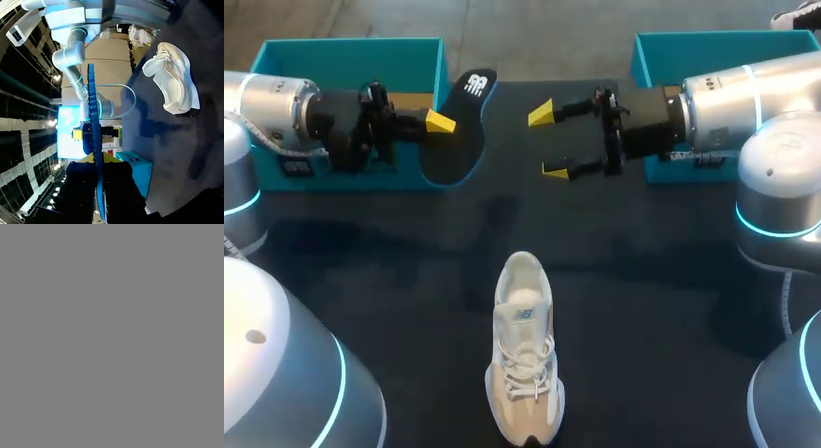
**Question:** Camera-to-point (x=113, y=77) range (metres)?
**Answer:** 2.37 m.

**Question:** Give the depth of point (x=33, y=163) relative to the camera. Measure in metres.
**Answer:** 3.65 m.

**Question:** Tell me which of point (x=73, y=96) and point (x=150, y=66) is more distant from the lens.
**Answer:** Point (x=73, y=96).

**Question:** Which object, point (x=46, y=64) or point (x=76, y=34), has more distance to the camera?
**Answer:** Point (x=46, y=64).

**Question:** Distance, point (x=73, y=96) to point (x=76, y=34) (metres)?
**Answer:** 1.85 m.

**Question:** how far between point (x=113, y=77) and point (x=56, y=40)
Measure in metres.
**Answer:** 1.92 m.

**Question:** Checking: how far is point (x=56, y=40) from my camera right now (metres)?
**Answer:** 0.52 m.

